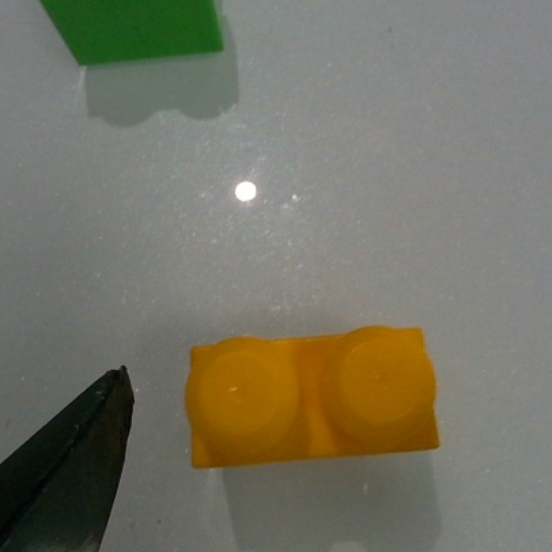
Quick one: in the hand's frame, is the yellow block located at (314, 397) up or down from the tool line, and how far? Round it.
Down by 3 centimeters.
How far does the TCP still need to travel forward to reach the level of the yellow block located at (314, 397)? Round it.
2 centimeters.
